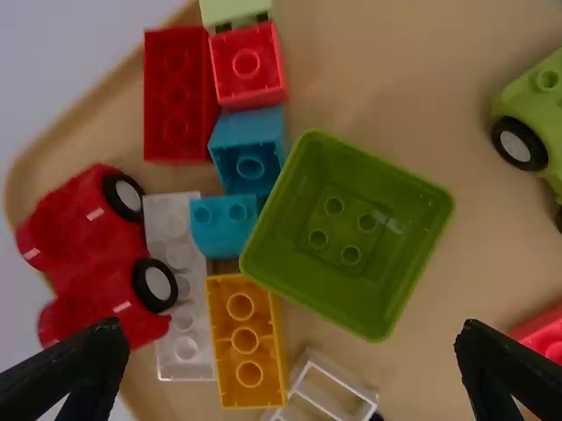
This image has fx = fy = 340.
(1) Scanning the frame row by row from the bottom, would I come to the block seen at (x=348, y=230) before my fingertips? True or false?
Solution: false
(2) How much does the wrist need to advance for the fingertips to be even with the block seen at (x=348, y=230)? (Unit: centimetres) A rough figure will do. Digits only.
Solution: 7
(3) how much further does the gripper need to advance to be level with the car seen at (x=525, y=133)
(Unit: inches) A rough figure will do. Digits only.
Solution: 3
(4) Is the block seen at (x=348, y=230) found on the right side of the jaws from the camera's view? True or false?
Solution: true
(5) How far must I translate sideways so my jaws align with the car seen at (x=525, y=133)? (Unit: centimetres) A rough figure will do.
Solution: right 10
